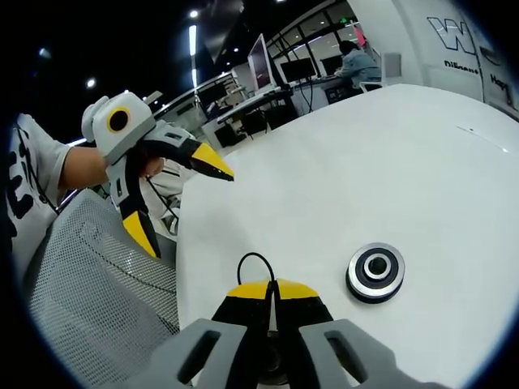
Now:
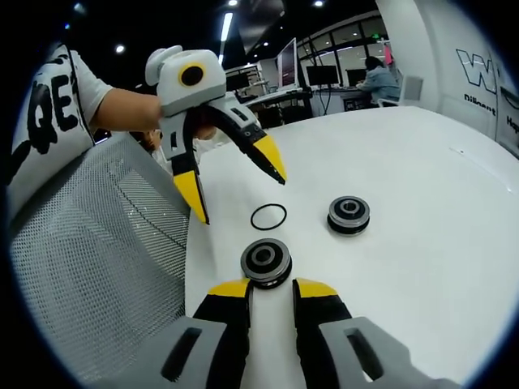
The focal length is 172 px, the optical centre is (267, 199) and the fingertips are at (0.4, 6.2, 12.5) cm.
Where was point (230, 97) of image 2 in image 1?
[161, 125]
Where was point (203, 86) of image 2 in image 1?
[132, 126]
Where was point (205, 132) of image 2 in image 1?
[154, 165]
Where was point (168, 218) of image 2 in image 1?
[152, 269]
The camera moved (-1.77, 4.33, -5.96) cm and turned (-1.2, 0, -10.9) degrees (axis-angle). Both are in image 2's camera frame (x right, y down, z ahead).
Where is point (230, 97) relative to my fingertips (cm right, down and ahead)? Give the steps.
In image 1: (161, 125)
Lens distortion: too large to triangulate
Depth by eye ≈ 17.3 cm
Right of the camera ≈ -4.3 cm
Down from the camera ≈ -12.0 cm
Offset = (right, down, depth) − fingertips = (-4.3, -12.0, 17.3) − (0.4, 6.2, 12.5) = (-4.7, -18.2, 4.8) cm
Would closing now pinch that exact spot? no
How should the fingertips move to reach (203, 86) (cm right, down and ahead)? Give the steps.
In image 1: (132, 126)
Lens distortion: too large to triangulate
Depth by eye ≈ 13.9 cm
Right of the camera ≈ -6.6 cm
Down from the camera ≈ -11.6 cm
Offset = (right, down, depth) − fingertips = (-6.6, -11.6, 13.9) − (0.4, 6.2, 12.5) = (-7.0, -17.8, 1.4) cm
Would closing now pinch that exact spot? no
